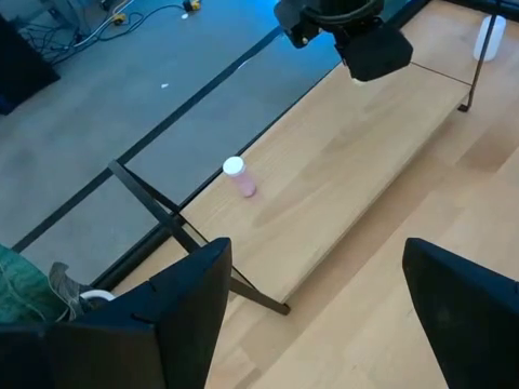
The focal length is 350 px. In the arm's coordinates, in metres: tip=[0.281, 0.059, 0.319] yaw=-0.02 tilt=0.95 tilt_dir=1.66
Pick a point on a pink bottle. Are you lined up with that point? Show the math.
Pink bottle: at (234, 165)
Where the gripper would land if lowered vertically: (342, 382)
Gap right in the picture ≈ -0.109 m
Gap up in the picture ≈ 0.232 m
Picture right, in the arm's axes = (cos(yaw), sin(yaw)) = (cos(-0.02), sin(-0.02)) = (1.000, -0.020)
Picture up, in the arm's axes = (-sin(yaw), cos(yaw)) = (0.020, 1.000)
Move = gap right × picture right + gap up × picture up = -0.109 × (1.000, -0.020) + 0.232 × (0.020, 1.000) = (-0.104, 0.234) m
New position = tip + move = (0.281, 0.059) + (-0.104, 0.234) = (0.177, 0.293) m
Length of the move = √((-0.104)² + 0.234²) = 0.256 m
Lined up (within 0.02 m)? 0.256 ≥ 0.02, so no
